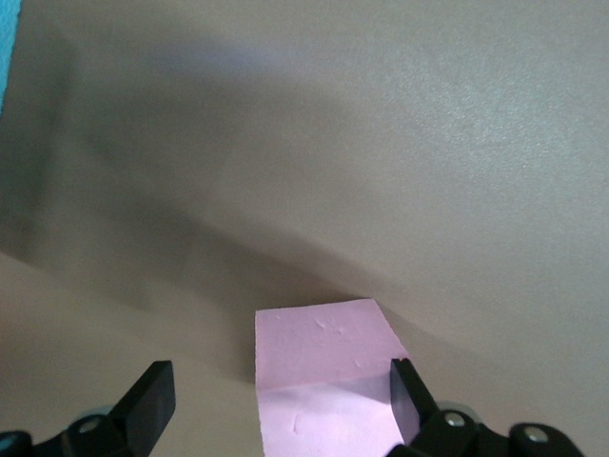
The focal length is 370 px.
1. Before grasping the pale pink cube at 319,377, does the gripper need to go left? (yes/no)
No.
